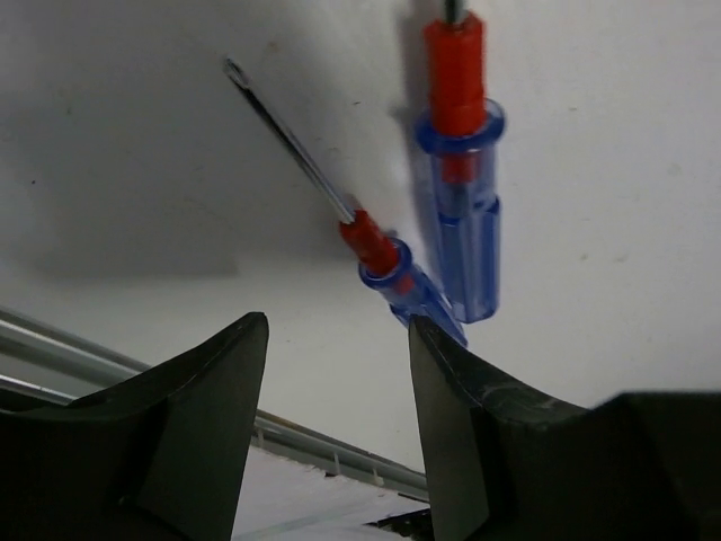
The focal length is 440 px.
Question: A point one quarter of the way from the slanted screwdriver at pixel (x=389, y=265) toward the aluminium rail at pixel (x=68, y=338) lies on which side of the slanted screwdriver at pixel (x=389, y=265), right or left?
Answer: Left

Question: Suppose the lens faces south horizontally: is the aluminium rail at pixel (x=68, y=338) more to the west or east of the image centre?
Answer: East

